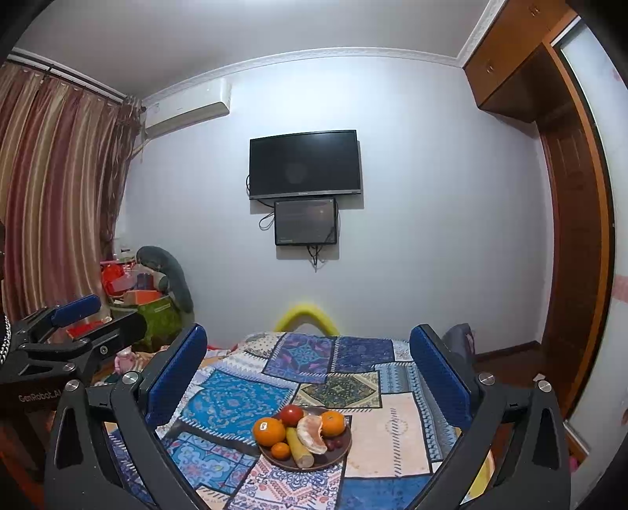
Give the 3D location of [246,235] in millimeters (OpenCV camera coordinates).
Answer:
(-417, -170, 1637)

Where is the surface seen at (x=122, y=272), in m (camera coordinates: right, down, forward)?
(-1.432, 0.101, 1.491)

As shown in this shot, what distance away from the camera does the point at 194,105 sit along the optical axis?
1.47 metres

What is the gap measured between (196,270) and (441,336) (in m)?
1.87

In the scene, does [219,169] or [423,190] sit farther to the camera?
[219,169]

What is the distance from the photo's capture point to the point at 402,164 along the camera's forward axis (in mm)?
1440

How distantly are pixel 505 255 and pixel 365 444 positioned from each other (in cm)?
173.0

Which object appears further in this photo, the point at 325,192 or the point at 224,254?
the point at 224,254

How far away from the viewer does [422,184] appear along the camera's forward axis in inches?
56.39

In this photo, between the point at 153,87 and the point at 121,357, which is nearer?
the point at 121,357

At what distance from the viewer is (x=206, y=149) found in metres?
1.64

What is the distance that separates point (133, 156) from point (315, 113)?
175.8cm

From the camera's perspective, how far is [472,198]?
4.520 feet

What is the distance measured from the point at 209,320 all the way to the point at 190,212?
844 mm

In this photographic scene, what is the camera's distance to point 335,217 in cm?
147.4

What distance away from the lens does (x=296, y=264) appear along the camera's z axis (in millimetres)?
1603

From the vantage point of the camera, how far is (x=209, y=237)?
1677 mm
